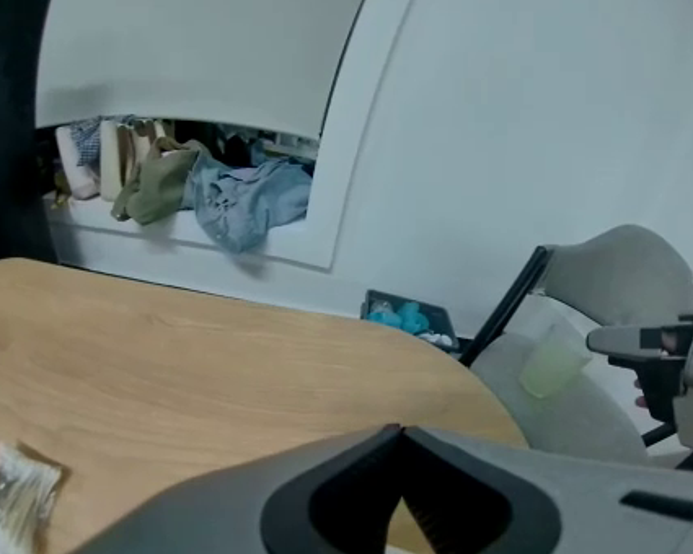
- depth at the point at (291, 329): 30.3 centimeters
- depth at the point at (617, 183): 51.0 centimeters
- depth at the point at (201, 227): 68.6 centimeters
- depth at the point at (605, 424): 22.3 centimeters
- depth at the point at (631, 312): 34.1 centimeters
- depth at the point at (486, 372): 31.0 centimeters
